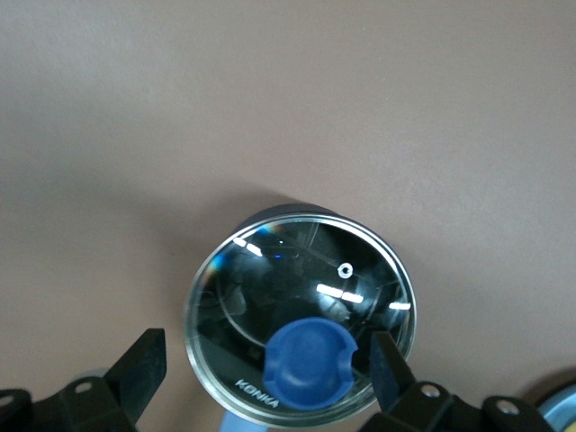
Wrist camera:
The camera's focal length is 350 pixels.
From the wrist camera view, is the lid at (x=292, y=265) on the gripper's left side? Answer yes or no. No.
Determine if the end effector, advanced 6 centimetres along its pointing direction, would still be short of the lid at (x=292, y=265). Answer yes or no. Yes.
